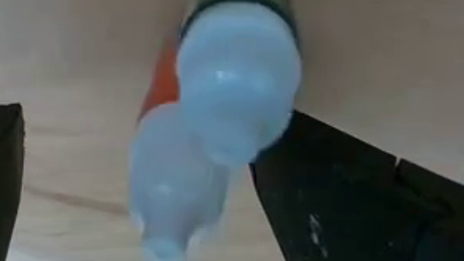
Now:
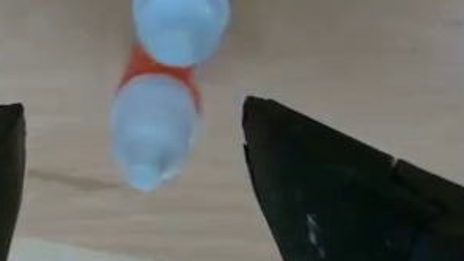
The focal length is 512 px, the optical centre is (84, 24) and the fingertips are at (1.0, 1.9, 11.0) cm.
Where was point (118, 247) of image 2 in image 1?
out of view
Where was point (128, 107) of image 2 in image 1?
[147, 153]
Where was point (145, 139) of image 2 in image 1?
[165, 199]
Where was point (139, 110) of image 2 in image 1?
[158, 164]
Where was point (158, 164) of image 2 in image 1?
[181, 236]
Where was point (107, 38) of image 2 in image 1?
[135, 52]
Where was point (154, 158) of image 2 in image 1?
[177, 228]
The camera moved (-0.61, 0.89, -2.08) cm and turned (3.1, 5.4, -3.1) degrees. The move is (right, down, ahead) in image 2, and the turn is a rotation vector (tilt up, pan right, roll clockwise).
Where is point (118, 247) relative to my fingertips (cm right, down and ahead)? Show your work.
In image 1: out of view, so can't triangulate
Depth ≈ 15.7 cm
Right of the camera = (x − centre x) × depth / focal length = (118 − 84) × 15.7 / 512 = 1.0 cm
Down from the camera = (y − centre y) × depth / focal length = (247 − 24) × 15.7 / 512 = 6.8 cm
From the fingertips = (right, down, depth) − fingertips = (1.0, 6.8, 15.7) − (1.0, 1.9, 11.0) = (0.0, 4.9, 4.7) cm
Would the fingertips close on that exact spot? no
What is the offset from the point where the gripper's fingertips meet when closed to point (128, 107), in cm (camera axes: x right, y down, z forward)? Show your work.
In image 1: (147, 153)
Lens distortion: small
Corrected for the turn = (147, 153) rotated by (-3.1, -5.4, 3.1) degrees = (91, 184)
Disparity in y = 184 − 107 = 77 px
Pixels from centre = 184 − 24 = 160 px
Depth = (focal length × move down − pixels from centre × move ahead) / disparity = (512 × 0.89 − 160 × (-2.08)) / 77 = (455.68 − (-332.8)) / 77 = 788.48 / 77 = 10.2 cm
Right of the camera = (x − centre x) × depth / focal length = (128 − 84) × 10.2 / 512 = 0.9 cm
Down from the camera = (y − centre y) × depth / focal length = (107 − 24) × 10.2 / 512 = 1.7 cm
From the fingertips = (right, down, depth) − fingertips = (0.9, 1.7, 10.2) − (1.0, 1.9, 11.0) = (-0.1, -0.2, -0.8) cm
Would the fingertips close on that exact spot? yes
